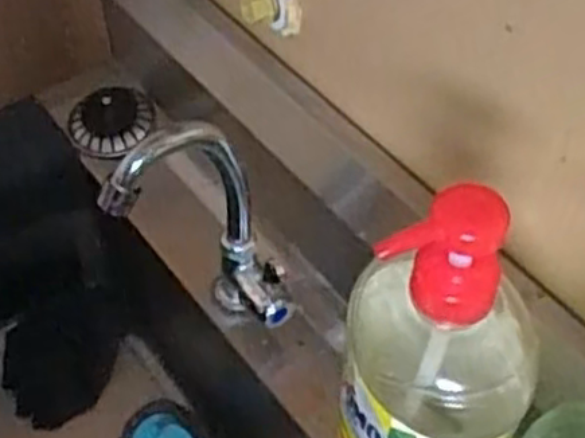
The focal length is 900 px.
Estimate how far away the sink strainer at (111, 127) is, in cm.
76.6
